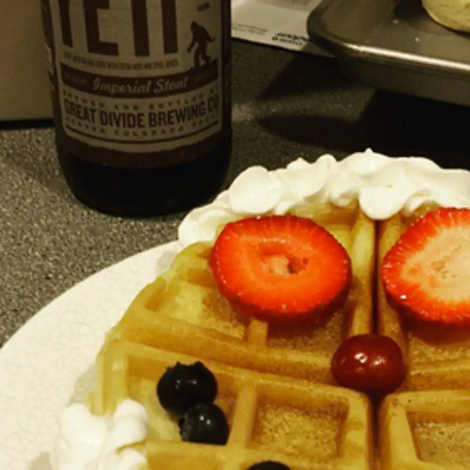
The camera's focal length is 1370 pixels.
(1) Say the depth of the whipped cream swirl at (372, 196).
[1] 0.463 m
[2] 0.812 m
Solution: 1
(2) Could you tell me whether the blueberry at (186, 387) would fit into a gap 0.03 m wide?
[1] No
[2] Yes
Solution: 2
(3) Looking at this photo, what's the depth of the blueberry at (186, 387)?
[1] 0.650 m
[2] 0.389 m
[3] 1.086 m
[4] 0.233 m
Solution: 2
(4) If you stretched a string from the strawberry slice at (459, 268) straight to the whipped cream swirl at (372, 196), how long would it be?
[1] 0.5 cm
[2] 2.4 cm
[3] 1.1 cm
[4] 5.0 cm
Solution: 4
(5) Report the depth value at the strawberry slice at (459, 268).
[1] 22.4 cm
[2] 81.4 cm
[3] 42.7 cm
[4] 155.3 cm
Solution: 3
